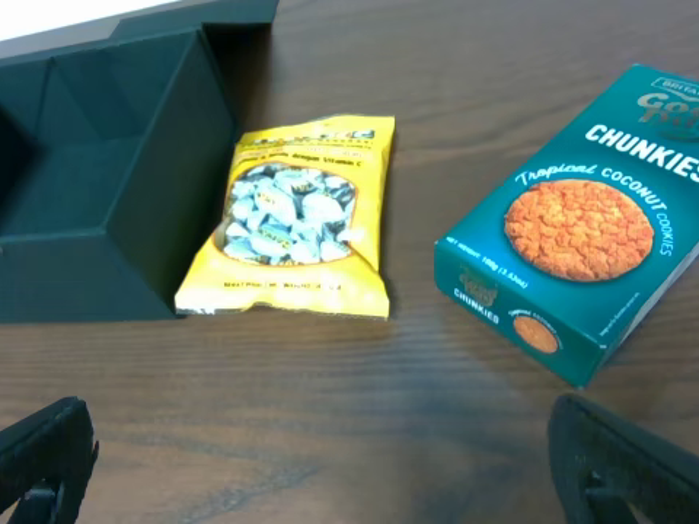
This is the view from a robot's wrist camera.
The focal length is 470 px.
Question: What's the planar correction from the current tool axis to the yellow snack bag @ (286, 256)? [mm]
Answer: Move the gripper 15 millimetres left and 31 millimetres down.

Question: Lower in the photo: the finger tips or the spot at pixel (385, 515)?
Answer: In the photo, the spot at pixel (385, 515) appears lower than the finger tips.

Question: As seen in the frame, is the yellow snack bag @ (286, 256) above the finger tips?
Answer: Yes.

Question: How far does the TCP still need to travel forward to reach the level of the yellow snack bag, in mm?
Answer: The yellow snack bag: 155 millimetres.

